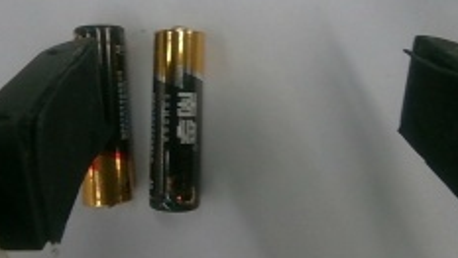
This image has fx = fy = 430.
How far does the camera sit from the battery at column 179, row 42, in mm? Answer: The camera is 116 mm from the battery at column 179, row 42.
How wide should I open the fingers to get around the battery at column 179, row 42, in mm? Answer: Approximately 14 mm.
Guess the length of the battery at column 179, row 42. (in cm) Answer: I'd say 5.0 cm.
